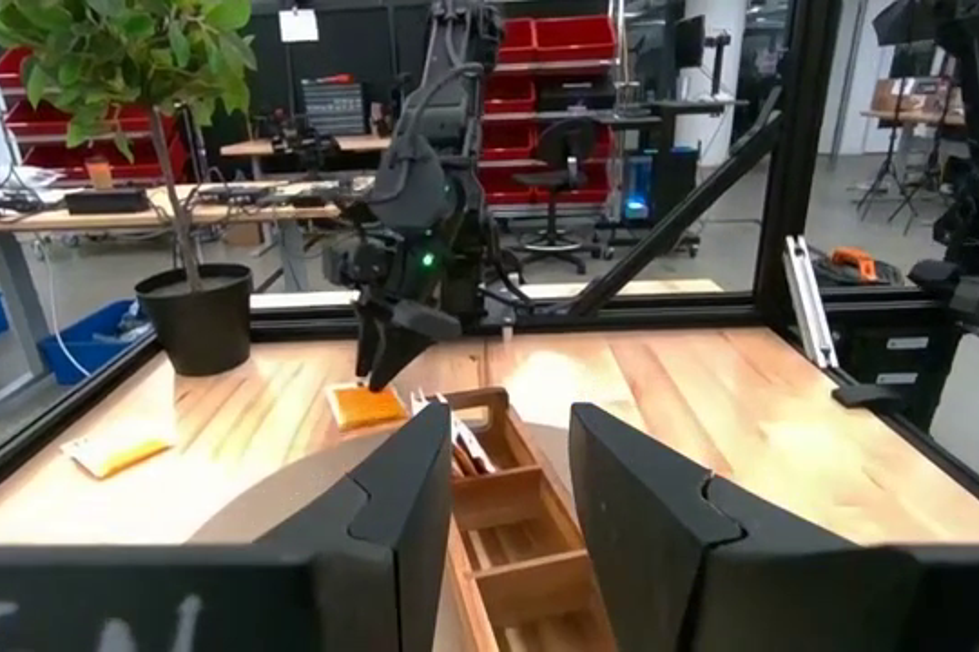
**Question:** alignment move for the tray at pixel (541, 573)? Tell me briefly.
**Answer:** The offset is 1.2in right and 6.3in down.

**Question:** Robot self-check: advance 3in in gripper direction; still short of the tray at pixel (541, 573)?
**Answer:** Yes.

